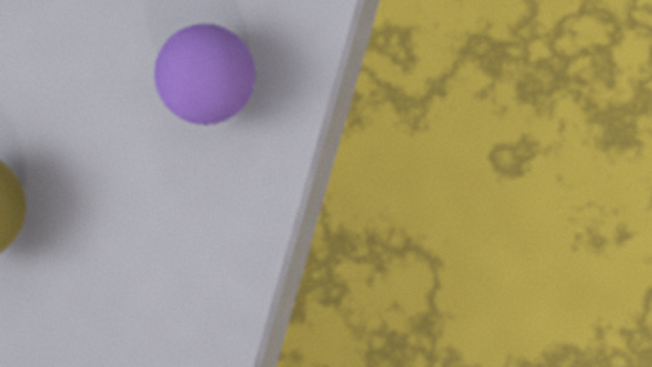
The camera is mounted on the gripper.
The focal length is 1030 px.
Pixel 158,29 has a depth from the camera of 37 centimetres.
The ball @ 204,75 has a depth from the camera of 33 centimetres.
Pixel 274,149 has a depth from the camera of 36 centimetres.
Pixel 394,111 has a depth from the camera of 121 centimetres.
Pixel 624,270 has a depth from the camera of 116 centimetres.
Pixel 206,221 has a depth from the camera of 36 centimetres.
